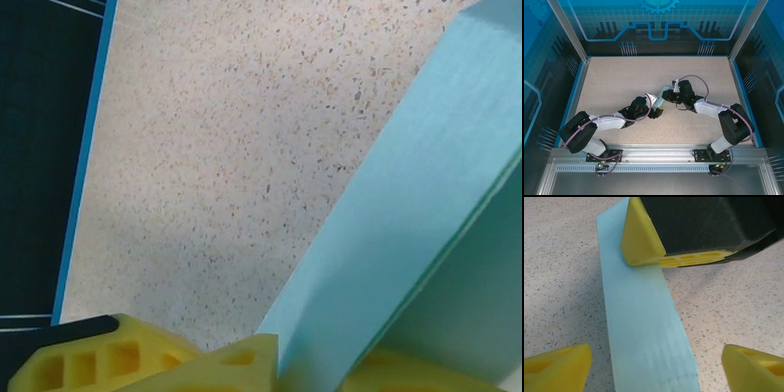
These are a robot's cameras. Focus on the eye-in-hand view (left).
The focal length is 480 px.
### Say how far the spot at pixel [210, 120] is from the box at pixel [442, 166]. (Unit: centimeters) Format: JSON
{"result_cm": 31.7}

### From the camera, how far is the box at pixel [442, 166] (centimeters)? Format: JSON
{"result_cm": 6.8}

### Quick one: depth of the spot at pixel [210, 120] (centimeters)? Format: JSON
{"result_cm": 37.3}

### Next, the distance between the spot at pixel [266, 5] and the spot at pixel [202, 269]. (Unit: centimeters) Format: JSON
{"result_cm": 19.5}

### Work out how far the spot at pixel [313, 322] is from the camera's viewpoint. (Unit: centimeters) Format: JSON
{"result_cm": 8.7}

